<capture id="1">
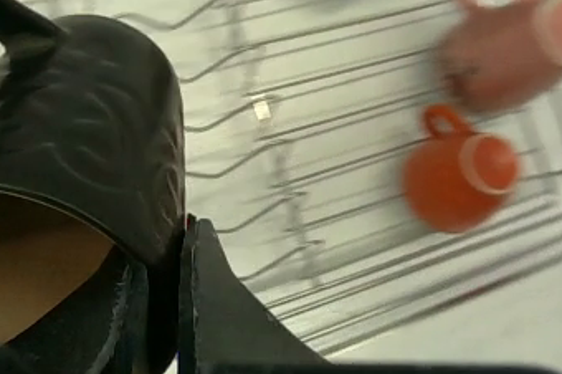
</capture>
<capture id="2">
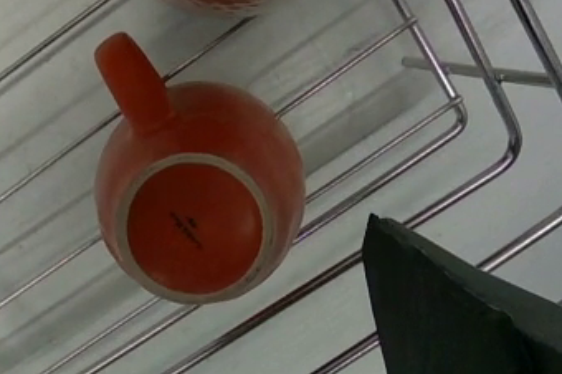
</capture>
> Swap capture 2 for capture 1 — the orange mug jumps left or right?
Right.
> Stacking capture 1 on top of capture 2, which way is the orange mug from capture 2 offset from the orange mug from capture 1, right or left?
Left.
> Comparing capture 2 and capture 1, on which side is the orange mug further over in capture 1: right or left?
Right.
